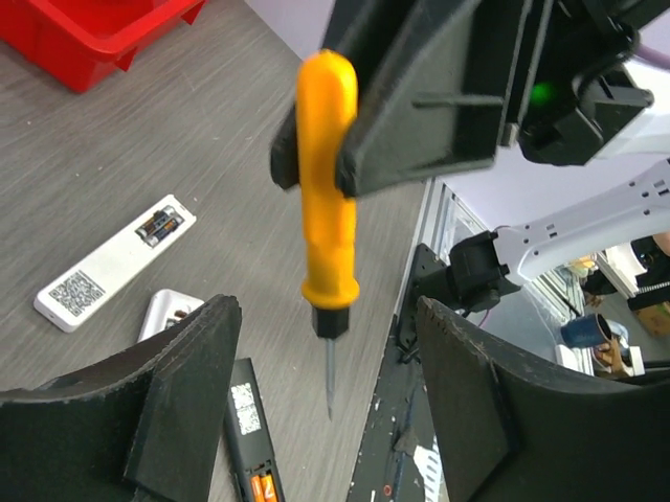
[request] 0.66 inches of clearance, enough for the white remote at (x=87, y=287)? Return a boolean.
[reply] false
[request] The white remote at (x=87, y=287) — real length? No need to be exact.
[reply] approximately 6 inches
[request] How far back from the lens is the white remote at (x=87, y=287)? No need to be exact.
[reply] approximately 12 inches
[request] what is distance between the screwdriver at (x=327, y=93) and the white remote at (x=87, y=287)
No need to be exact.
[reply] approximately 11 inches
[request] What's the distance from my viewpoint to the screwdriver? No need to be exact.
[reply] approximately 4 inches
